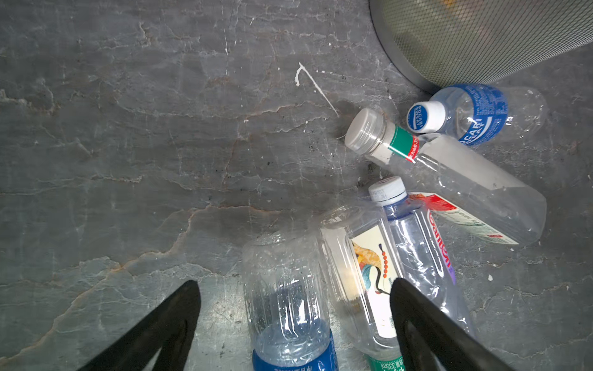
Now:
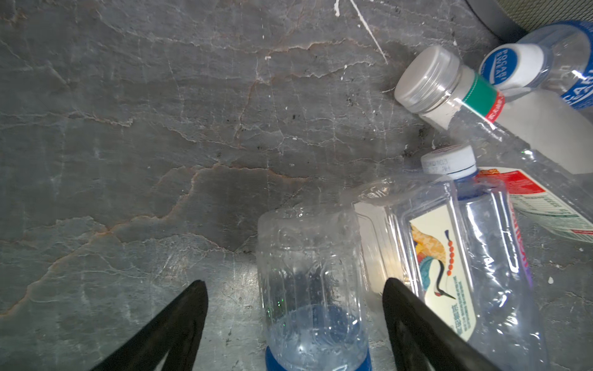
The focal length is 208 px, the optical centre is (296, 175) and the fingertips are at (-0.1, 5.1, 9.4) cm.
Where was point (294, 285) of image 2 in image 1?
[270, 295]
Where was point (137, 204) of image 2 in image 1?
[145, 243]
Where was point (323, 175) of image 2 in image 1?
[294, 207]
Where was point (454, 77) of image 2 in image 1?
[381, 129]
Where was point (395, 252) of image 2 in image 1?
[344, 263]
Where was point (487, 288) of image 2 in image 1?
[421, 286]
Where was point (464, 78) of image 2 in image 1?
[388, 130]
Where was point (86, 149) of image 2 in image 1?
[105, 203]
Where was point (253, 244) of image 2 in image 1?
[240, 268]
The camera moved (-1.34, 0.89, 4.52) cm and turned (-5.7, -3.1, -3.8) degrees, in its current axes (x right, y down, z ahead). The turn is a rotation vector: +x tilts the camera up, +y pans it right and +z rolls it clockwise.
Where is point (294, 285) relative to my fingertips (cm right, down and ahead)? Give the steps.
Match in image 1: (270, 295)
Lens distortion: small, but non-square pixels can throw off triangulation
Depth by eye ~ 10.3 cm
Right of the camera ~ -0.1 cm
Down from the camera ~ 5.1 cm
Offset = (right, down, depth) - fingertips = (-0.1, 5.1, 10.3) - (-0.1, 5.1, 9.4) = (0.0, 0.0, 0.9) cm
Would closing now pinch that exact spot? maybe
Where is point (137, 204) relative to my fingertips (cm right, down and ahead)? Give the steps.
Match in image 1: (145, 243)
Lens distortion: small
With the camera's turn undone = (145, 243) rotated by (5.7, 3.1, 3.8) degrees = (162, 210)
Disparity in x = 162 - 137 = 25 px
Pixels from centre = 162 - 296 = -134 px
Depth = (focal length * move right - pixels from centre * move ahead) / disparity = (208 * (-1.34) - (-134) * 4.52) / 25 = (-278.72 - (-605.68)) / 25 = 326.96 / 25 = 13.1 cm
Right of the camera ~ -10.1 cm
Down from the camera ~ 1.7 cm
Offset = (right, down, depth) - fingertips = (-10.1, 1.7, 13.1) - (-0.1, 5.1, 9.4) = (-10.0, -3.4, 3.7) cm
Would closing now pinch that exact spot? no
